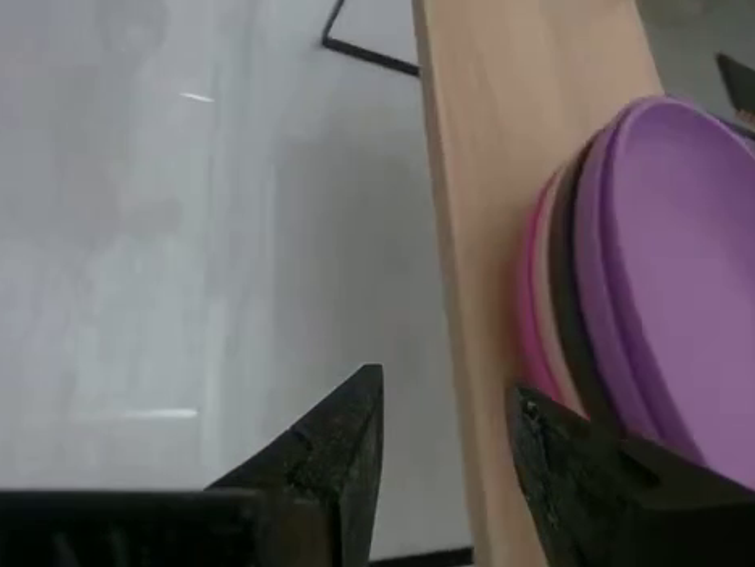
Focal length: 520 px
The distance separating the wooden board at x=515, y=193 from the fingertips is 17.1 cm.
